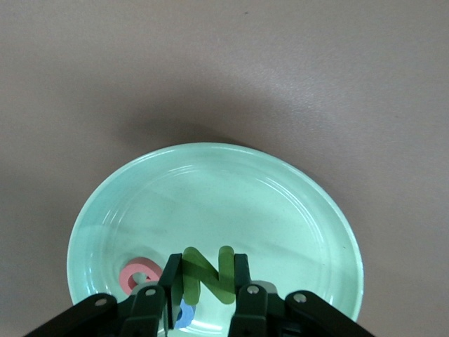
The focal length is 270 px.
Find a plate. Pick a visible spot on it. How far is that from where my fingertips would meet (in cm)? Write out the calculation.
Where the fingertips would meet: at (208, 268), depth ~ 16.4 cm
Plate: at (206, 196), depth ~ 18.8 cm
Forward = object depth - fingertip depth = 18.8 - 16.4 = 2.4 cm
Right of the fingertips ~ -0.3 cm
Down from the fingertips ~ -4.1 cm
Straight-line distance = sqrt(forward**2 + right**2 + down**2) = sqrt(2.4**2 + (-0.3)**2 + (-4.1)**2) = 4.8 cm
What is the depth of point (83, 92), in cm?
18.0
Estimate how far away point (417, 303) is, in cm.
20.1
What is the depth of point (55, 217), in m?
0.204
